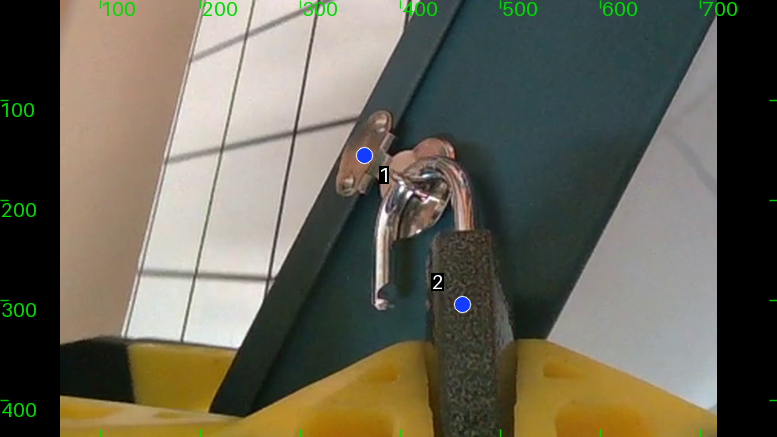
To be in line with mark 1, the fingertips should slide 0.9 inches left.
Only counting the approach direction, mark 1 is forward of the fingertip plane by 2.2 inches.
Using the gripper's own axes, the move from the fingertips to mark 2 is 0.1 inches left, 0.7 inches up and 0.2 inches back.
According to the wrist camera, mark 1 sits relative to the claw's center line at 0.4 inches up.
